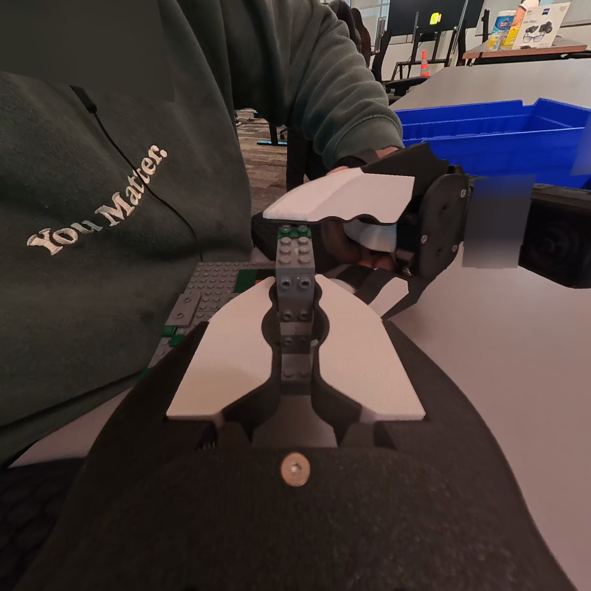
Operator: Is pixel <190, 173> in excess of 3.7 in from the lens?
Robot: yes
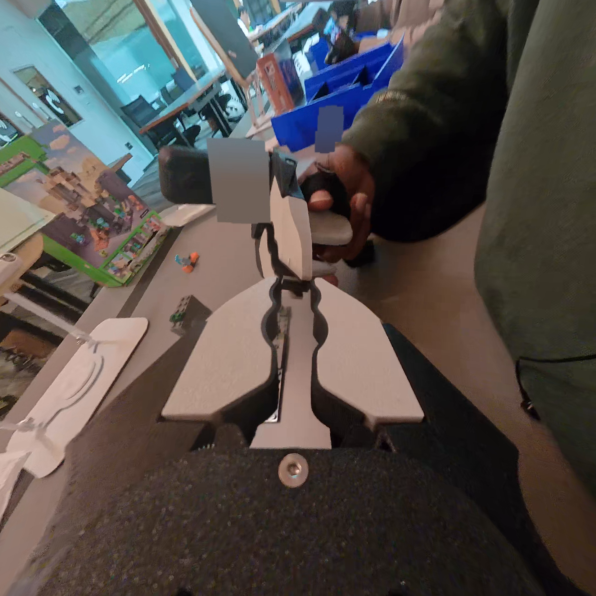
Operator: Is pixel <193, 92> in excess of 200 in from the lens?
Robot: no
